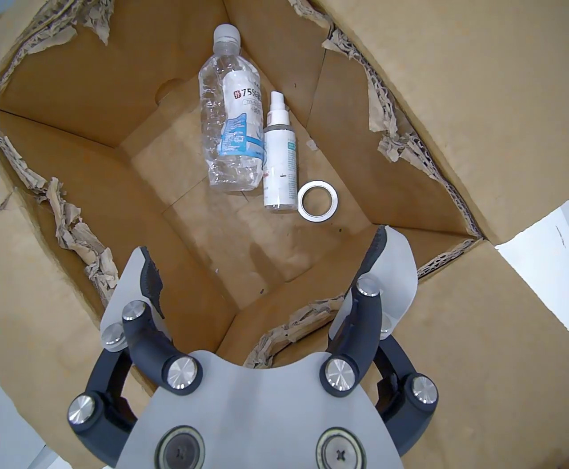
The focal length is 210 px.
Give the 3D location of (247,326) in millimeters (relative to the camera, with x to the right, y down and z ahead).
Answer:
(-25, 102, 223)

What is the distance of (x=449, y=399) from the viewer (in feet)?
0.352

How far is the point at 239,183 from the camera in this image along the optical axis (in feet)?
0.764

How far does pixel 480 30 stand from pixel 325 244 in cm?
22.7

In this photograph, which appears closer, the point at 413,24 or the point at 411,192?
the point at 413,24

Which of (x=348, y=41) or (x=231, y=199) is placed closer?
(x=348, y=41)

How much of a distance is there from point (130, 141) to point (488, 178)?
1.230 feet

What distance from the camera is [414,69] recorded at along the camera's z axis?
103 millimetres

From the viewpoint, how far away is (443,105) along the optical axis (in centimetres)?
10.3

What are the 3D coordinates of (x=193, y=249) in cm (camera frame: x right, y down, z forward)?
(-10.8, 2.9, 29.5)

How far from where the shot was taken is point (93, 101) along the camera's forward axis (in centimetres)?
21.5

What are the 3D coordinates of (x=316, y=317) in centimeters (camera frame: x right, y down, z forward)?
(3.0, 6.0, 14.2)

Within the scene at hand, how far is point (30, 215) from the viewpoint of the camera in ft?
0.470

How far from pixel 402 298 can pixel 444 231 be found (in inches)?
3.70

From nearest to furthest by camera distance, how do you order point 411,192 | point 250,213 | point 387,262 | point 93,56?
point 387,262 → point 411,192 → point 93,56 → point 250,213

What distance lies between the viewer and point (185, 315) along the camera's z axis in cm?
21.1

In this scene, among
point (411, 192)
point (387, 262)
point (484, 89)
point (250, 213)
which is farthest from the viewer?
point (250, 213)

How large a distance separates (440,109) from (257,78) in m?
0.195

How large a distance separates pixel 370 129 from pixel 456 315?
0.118m

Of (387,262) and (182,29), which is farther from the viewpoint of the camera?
(182,29)

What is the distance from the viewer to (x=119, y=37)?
177 millimetres

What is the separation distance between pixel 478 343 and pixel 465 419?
0.045 meters

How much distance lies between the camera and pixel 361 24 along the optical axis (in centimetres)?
10.5
